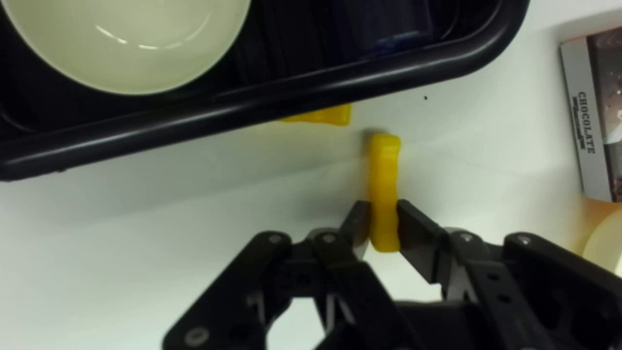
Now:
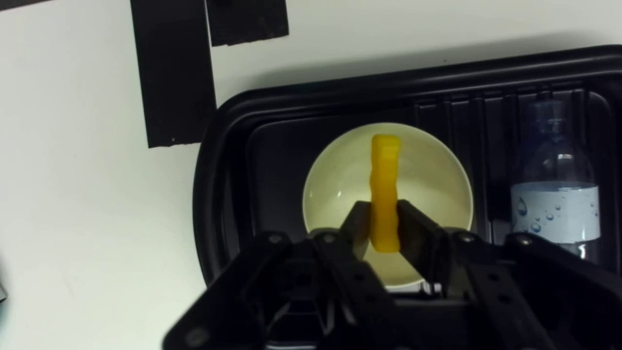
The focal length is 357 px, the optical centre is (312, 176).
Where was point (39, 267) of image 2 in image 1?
out of view
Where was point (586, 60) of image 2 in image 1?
out of view
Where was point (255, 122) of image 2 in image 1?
out of view
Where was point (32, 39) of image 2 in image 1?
out of view
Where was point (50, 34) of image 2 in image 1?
out of view
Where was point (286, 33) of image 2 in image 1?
out of view
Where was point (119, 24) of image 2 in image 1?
out of view
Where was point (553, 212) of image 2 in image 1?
out of view
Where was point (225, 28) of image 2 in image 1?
out of view
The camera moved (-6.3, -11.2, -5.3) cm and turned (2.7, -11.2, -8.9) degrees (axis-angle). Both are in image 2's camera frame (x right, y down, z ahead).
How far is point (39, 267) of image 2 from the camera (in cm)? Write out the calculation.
Match in image 1: out of view, so can't triangulate
Depth ≈ 25.4 cm
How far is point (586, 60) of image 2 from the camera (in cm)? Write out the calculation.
Match in image 1: out of view, so can't triangulate
Depth ≈ 16.6 cm
